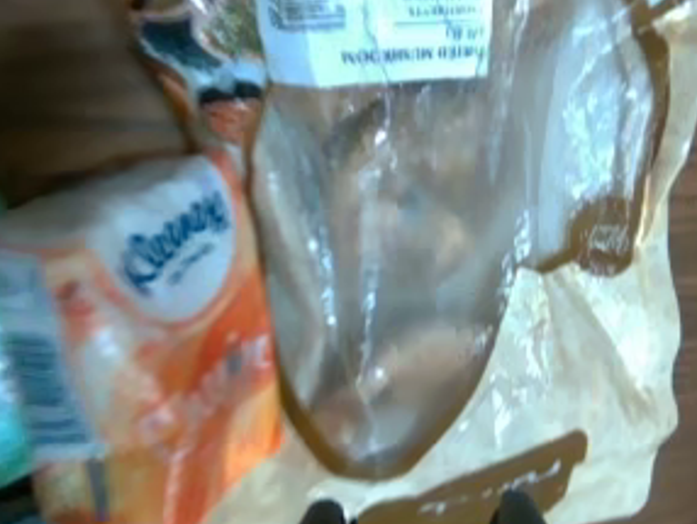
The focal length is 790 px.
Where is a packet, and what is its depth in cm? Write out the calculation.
Position in the image: (130, 293)
Endpoints: (22, 393), (270, 340)
Size in the image = √((270 - 22)² + (393 - 340)²) = 254 px
Actual size ≈ 5.0 cm
Depth = focal length × actual size / size in the image = 790 × 5.0 / 254 = 15.6 cm
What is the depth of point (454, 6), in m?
0.160
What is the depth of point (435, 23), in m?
0.159
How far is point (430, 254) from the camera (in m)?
0.184
